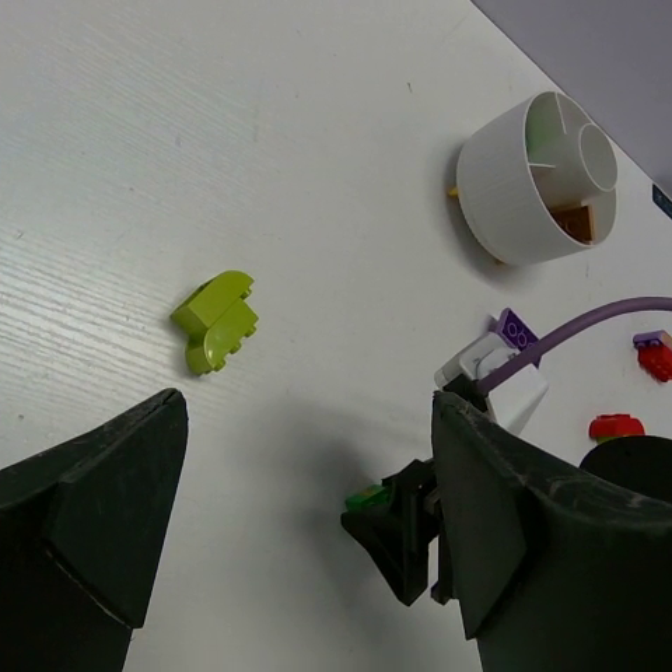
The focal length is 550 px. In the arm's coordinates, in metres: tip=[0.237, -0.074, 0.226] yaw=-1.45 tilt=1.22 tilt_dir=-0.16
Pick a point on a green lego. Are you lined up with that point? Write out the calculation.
Green lego: pixel (214, 315)
Where the gripper would land if it went straight down: (96, 439)
Error right in the picture: about 0.054 m
Error up in the picture: about 0.077 m
Picture right, in the arm's axes = (cos(yaw), sin(yaw)) = (cos(-1.45), sin(-1.45)) = (0.121, -0.993)
Picture up, in the arm's axes = (-sin(yaw), cos(yaw)) = (0.993, 0.121)
Move = error right * picture right + error up * picture up = 0.054 * (0.121, -0.993) + 0.077 * (0.993, 0.121) = (0.083, -0.044) m
Goal = tip + move = (0.237, -0.074) + (0.083, -0.044) = (0.320, -0.118) m
Distance to move = sqrt(0.083^2 + (-0.044)^2) = 0.094 m
Lined up (within 0.02 m)? 0.094 >= 0.02, so no
